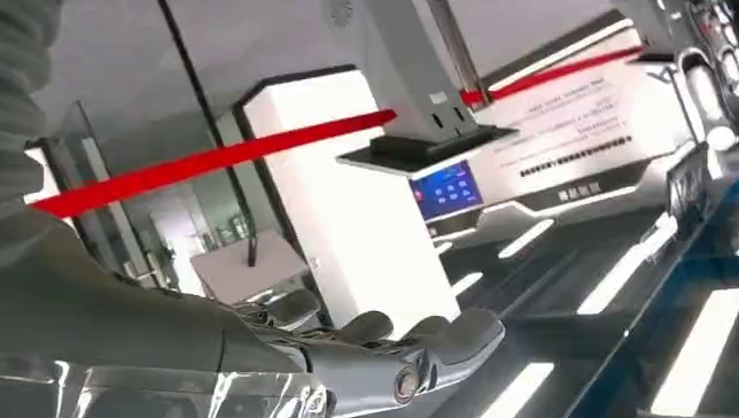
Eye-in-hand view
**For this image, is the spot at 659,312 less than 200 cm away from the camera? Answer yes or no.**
no

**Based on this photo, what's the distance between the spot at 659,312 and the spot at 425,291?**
168.6 cm

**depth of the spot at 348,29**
144.9 cm

